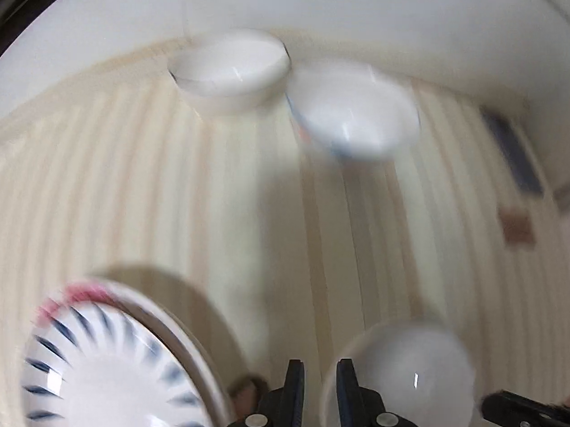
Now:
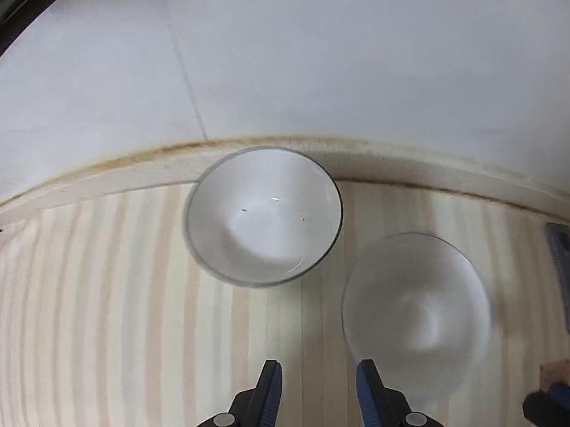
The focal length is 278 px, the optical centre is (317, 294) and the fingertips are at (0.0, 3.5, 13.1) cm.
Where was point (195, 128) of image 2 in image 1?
[178, 27]
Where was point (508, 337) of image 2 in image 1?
[461, 190]
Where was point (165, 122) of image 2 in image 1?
[155, 26]
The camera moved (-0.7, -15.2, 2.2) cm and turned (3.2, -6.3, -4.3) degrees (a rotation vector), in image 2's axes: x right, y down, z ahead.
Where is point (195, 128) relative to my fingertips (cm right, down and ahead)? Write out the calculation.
Match in image 1: (178, 27)
Lens distortion: too large to triangulate
Estimated depth ~ 22.2 cm
Right of the camera ~ -12.3 cm
Down from the camera ~ -16.7 cm
From the fingertips = (right, down, depth) - fingertips = (-12.3, -16.7, 22.2) - (0.0, 3.5, 13.1) = (-12.3, -20.2, 9.1) cm
If I closed now, would that point be between the fingertips? no
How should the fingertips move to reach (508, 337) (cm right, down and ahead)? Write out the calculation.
Match in image 1: (461, 190)
Lens distortion: too large to triangulate
Estimated depth ~ 25.9 cm
Right of the camera ~ 21.7 cm
Down from the camera ~ 4.8 cm
From the fingertips = (right, down, depth) - fingertips = (21.7, 4.8, 25.9) - (0.0, 3.5, 13.1) = (21.7, 1.3, 12.8) cm
If I closed now, would that point be between the fingertips? no
